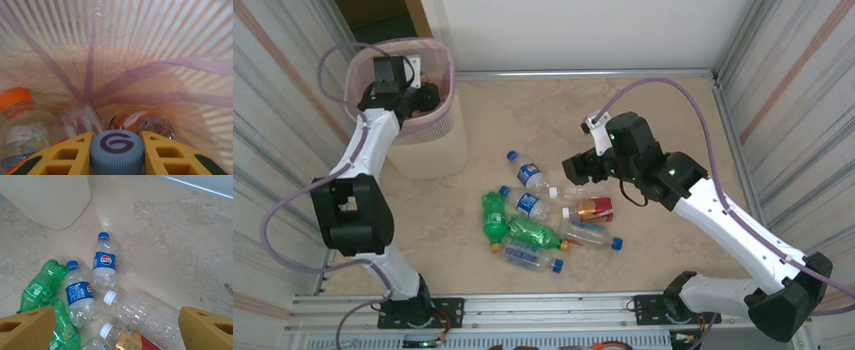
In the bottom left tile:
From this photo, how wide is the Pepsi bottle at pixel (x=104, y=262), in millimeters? 51 mm.
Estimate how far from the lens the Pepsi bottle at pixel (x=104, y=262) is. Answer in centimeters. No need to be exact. 33 cm.
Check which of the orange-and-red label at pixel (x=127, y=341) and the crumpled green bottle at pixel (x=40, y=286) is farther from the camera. The crumpled green bottle.
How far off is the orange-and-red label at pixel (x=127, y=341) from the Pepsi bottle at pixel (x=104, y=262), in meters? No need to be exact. 0.17 m.
